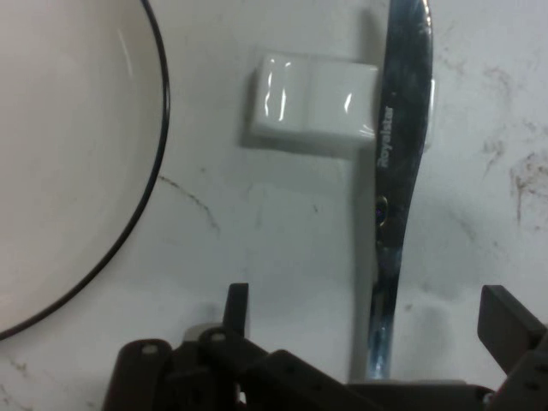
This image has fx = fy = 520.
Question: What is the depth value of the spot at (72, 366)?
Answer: 20.0 centimeters

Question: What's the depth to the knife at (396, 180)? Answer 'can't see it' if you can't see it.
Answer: 20.2 centimeters

